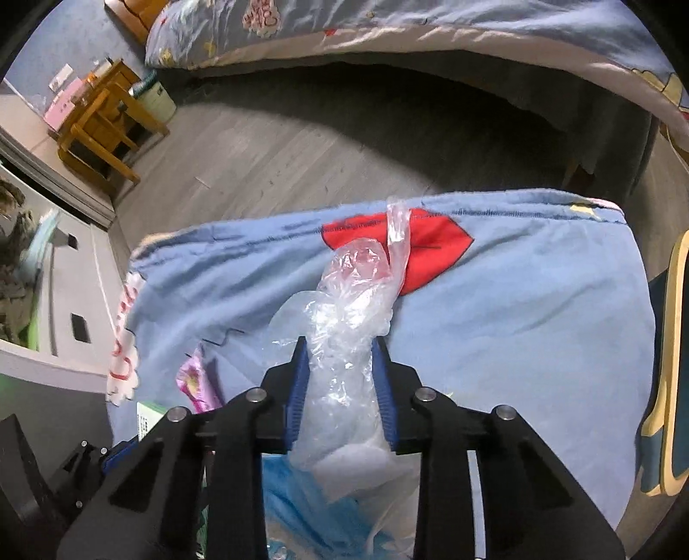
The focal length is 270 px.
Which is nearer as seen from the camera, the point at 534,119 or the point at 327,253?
the point at 327,253

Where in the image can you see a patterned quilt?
(387,26)

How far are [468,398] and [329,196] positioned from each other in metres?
0.432

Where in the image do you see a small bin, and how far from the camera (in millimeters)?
[157, 99], 803 millimeters

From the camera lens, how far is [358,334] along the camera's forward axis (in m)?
0.122

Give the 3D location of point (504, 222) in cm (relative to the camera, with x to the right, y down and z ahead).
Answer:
(10.4, -3.8, 14.1)

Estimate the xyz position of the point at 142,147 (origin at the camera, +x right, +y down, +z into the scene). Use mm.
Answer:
(-1017, -692, 936)

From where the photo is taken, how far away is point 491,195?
150 mm

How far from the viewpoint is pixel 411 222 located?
152mm

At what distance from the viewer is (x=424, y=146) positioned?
464 mm

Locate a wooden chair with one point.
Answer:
(103,125)

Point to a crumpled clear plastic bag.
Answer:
(349,310)

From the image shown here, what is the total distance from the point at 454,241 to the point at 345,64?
84.1cm

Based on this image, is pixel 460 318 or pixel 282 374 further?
pixel 460 318

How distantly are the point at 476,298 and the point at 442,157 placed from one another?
41.3cm

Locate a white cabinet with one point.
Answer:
(72, 301)

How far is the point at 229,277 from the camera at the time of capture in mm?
181

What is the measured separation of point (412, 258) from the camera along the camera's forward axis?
152 millimetres

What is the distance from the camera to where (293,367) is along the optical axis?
94 millimetres

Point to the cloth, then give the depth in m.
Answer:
[538, 310], 0.127 m

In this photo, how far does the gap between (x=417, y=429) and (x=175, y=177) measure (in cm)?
91.3

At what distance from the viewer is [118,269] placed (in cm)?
64.4

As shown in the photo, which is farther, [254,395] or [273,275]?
[273,275]
